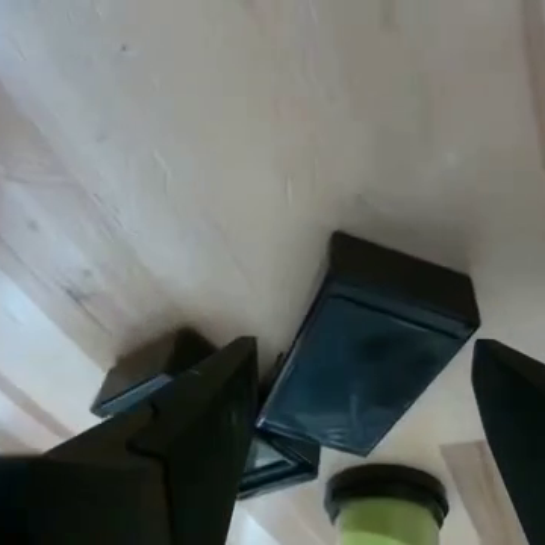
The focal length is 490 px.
How far back from the lens is the black flat rectangle located at (364, 364)? Use a full sentence.
The camera sees the black flat rectangle located at (364, 364) at a depth of 0.105m.
